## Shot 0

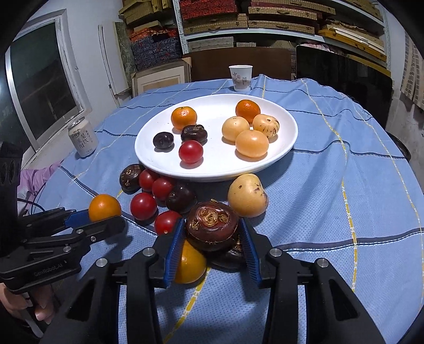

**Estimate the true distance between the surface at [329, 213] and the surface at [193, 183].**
~16.7 cm.

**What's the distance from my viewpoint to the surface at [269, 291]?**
~10.4 cm.

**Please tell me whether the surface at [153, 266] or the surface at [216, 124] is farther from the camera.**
The surface at [216, 124].

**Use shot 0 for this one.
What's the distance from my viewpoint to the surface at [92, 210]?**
~12.6 cm.

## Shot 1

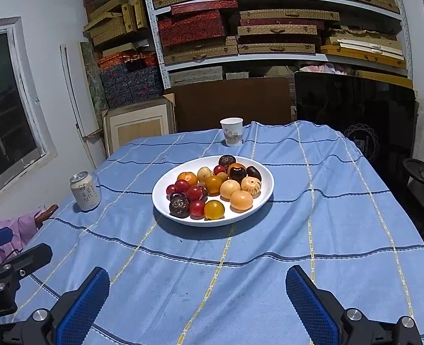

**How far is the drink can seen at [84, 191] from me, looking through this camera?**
~48.3 cm.

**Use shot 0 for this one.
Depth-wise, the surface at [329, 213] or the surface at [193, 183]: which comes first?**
The surface at [329, 213].

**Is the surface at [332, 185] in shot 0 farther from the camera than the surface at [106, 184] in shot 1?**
No.

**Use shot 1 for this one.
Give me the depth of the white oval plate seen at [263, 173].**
~48.6 cm.

